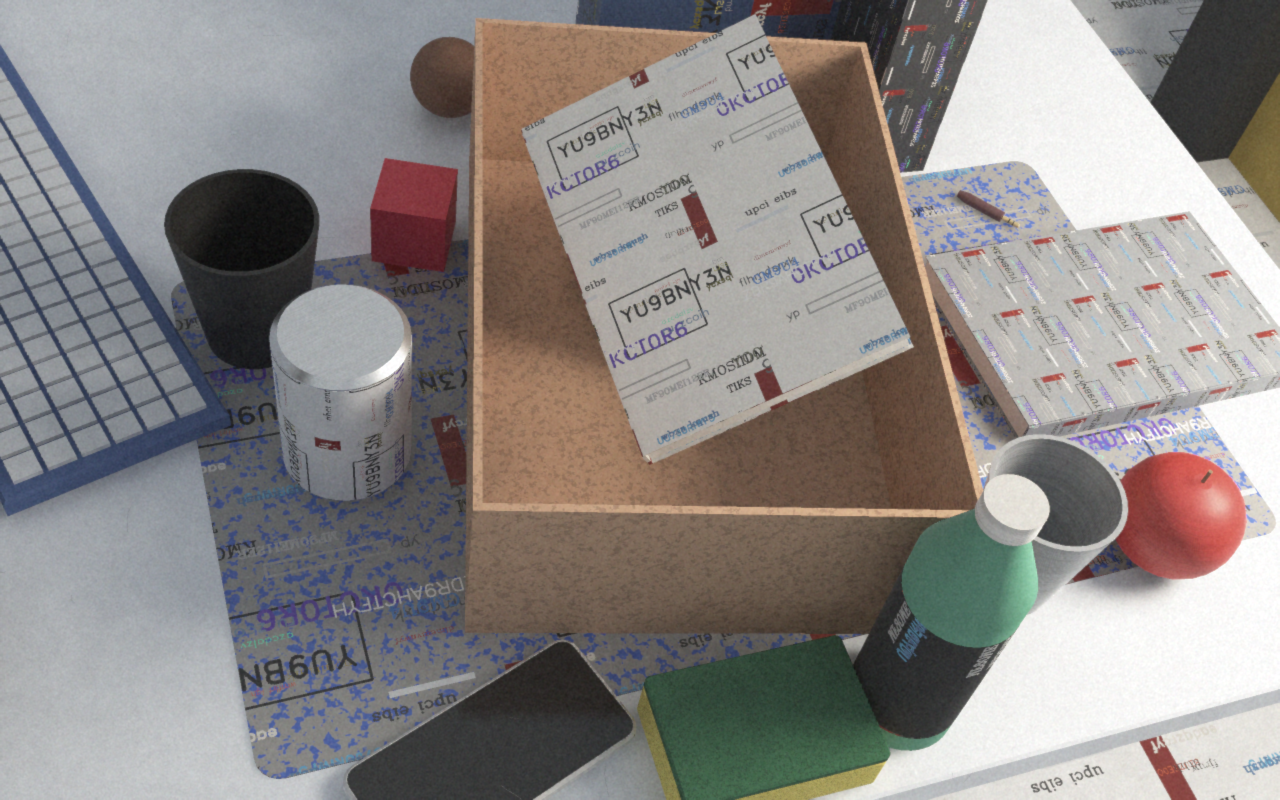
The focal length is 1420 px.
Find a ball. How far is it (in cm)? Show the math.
Position in the image: (444, 76)
Opposite edges: (439, 115), (443, 37)
Span in the image = √((443 − 439)² + (115 − 37)²) = 78 px
True span ≈ 5.4 cm
Depth = focal length × true span ÷ span in the image = 1420 × 5.4 ÷ 78 = 98.3 cm
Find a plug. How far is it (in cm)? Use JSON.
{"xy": [985, 208], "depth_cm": 103.3}
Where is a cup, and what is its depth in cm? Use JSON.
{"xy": [243, 240], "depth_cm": 86.5}
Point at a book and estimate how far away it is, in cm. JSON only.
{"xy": [1106, 324], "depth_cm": 95.6}
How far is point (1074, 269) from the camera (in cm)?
98.6
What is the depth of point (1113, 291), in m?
0.977
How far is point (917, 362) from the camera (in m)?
0.818
